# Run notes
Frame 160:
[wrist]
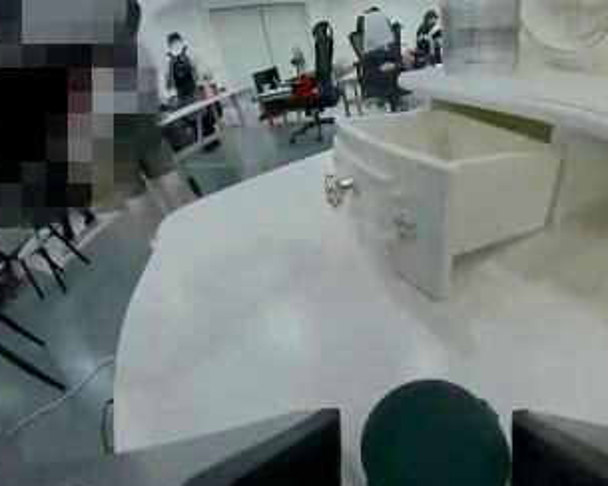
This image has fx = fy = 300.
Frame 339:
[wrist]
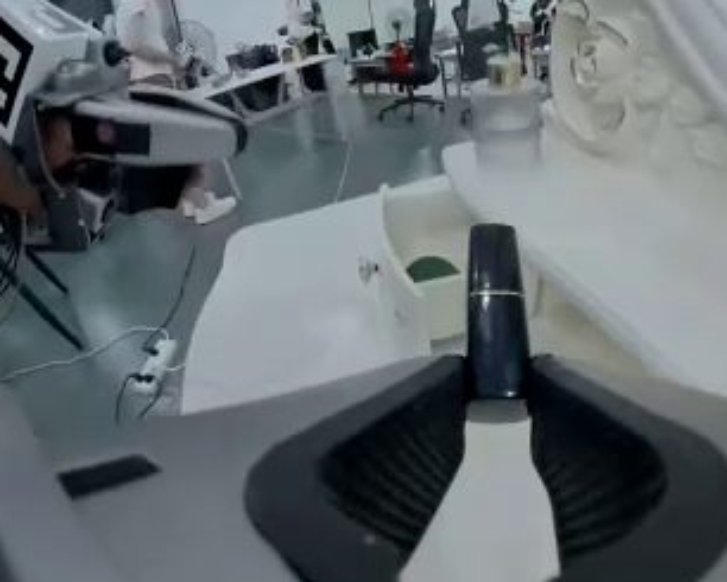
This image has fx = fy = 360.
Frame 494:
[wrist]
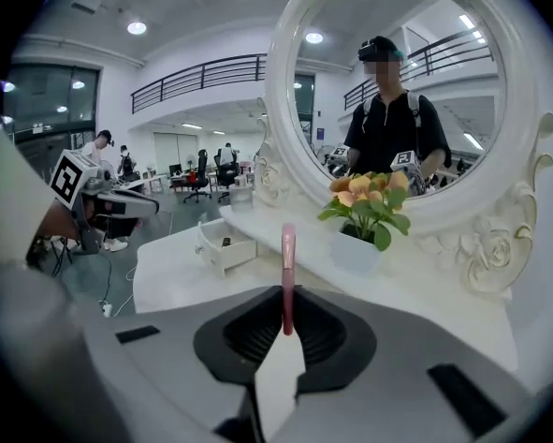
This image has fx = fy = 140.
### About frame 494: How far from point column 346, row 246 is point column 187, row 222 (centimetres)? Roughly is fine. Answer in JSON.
{"answer_cm": 258}

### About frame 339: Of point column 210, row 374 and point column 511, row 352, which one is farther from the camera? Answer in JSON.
{"answer": "point column 210, row 374"}

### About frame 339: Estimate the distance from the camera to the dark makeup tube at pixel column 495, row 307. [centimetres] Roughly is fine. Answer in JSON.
{"answer_cm": 12}

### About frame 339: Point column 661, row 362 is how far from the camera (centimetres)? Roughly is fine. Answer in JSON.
{"answer_cm": 13}

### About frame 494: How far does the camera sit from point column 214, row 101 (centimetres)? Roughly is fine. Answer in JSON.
{"answer_cm": 280}

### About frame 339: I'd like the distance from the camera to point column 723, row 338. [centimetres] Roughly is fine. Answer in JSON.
{"answer_cm": 12}

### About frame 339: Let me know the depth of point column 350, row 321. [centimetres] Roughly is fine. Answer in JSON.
{"answer_cm": 34}

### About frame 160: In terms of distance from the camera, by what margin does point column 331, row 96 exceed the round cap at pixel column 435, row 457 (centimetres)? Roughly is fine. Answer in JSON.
{"answer_cm": 299}

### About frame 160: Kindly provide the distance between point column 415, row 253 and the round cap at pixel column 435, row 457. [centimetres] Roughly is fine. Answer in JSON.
{"answer_cm": 11}

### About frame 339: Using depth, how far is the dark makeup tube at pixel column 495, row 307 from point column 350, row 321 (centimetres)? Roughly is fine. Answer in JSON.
{"answer_cm": 23}

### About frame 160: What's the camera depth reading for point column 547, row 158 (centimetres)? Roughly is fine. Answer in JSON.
{"answer_cm": 13}

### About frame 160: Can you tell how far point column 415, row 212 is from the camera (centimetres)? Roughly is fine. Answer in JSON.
{"answer_cm": 14}

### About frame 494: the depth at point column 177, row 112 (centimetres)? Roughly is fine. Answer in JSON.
{"answer_cm": 295}

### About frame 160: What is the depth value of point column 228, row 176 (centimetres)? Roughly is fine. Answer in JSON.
{"answer_cm": 319}

